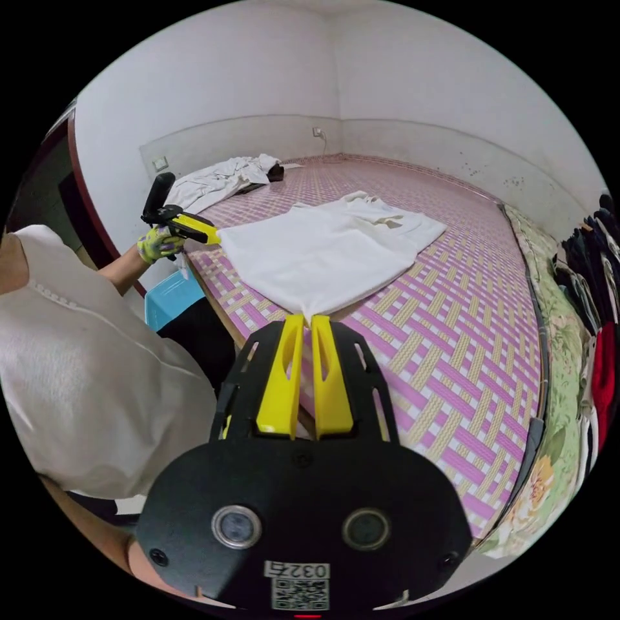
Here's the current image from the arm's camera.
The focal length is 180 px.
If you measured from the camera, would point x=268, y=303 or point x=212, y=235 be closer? point x=268, y=303
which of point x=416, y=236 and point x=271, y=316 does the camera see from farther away point x=416, y=236
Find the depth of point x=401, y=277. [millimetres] 279 mm
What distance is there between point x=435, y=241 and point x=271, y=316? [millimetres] 412 mm
